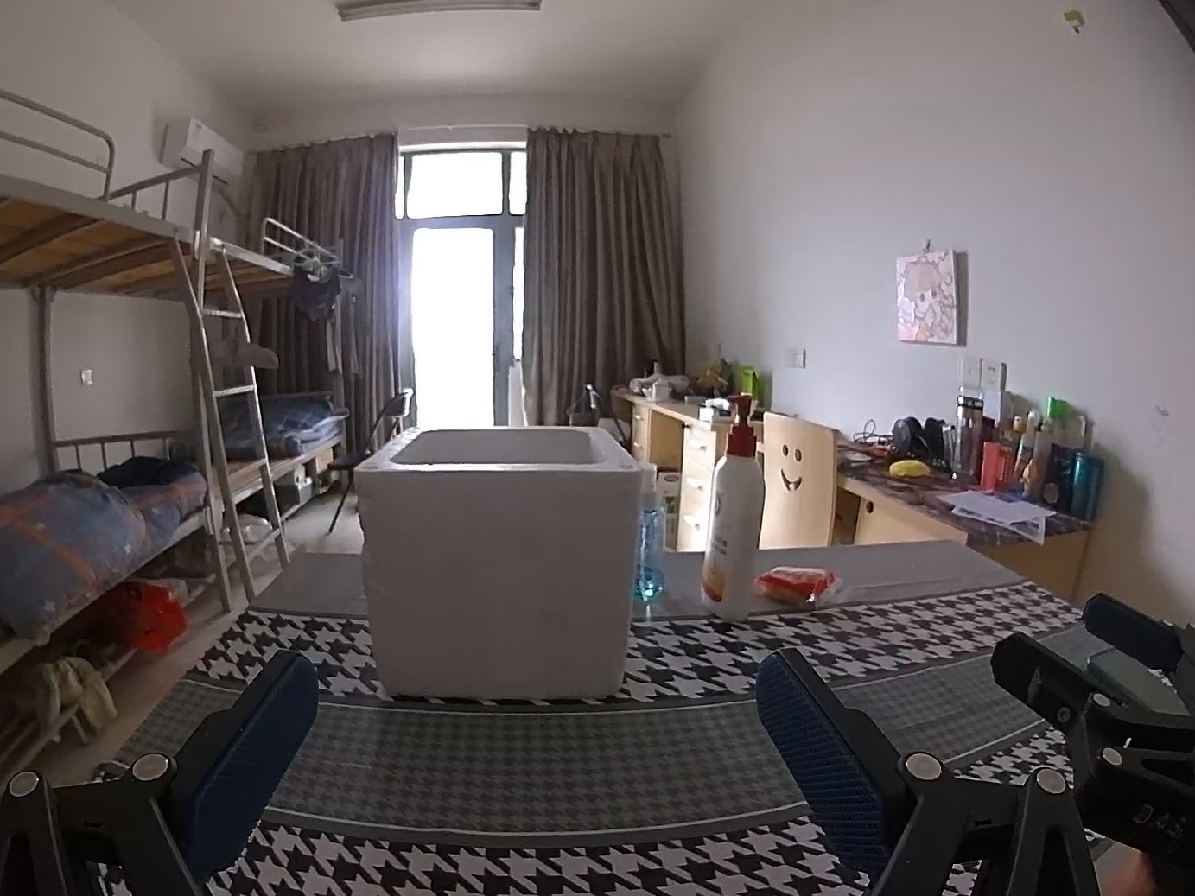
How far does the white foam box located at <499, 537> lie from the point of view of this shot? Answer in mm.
roughly 307mm
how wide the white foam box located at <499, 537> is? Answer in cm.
roughly 16.4cm
